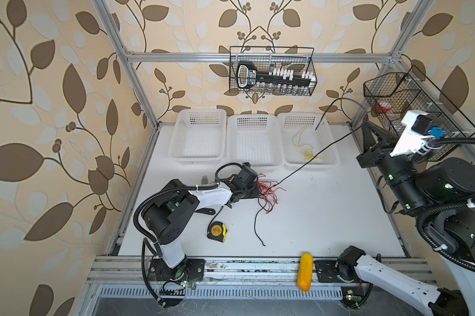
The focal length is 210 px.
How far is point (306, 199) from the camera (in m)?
0.912
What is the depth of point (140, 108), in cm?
112.4
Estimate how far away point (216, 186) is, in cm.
60.7
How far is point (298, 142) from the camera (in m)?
1.086
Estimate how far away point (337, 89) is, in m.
1.072
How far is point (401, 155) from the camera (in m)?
0.413
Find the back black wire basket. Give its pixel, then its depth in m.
(254, 70), 0.834 m
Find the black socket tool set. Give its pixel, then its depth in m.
(248, 76), 0.856 m
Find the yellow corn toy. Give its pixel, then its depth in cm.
(306, 265), 73.4 cm
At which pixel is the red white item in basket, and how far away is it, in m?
(385, 107), 0.814 m
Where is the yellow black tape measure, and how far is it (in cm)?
(217, 231), 81.3 cm
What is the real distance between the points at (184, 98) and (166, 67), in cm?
18.5
